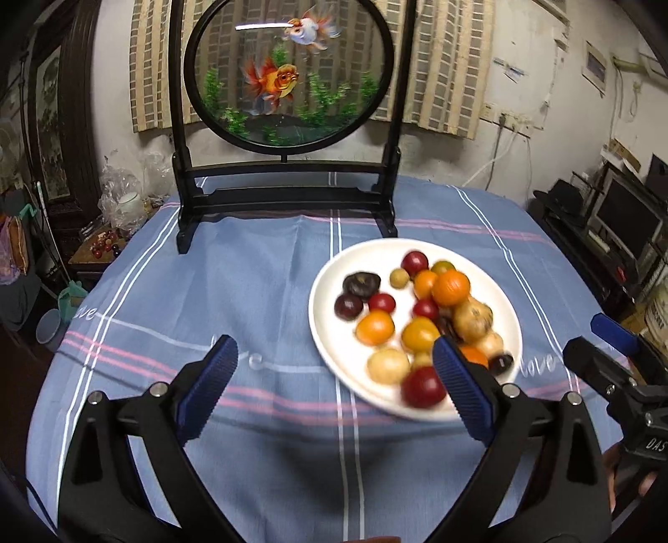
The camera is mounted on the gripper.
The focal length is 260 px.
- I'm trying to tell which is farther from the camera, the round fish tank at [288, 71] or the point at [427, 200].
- I think the point at [427, 200].
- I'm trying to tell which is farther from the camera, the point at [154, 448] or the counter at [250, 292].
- I think the counter at [250, 292].
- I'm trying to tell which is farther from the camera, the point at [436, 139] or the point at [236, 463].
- I think the point at [436, 139].
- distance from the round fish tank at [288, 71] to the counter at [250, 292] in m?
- About 0.306 metres.
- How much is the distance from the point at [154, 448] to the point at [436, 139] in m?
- About 1.168 metres apart.
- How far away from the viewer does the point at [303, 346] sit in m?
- It's 0.257 metres away.
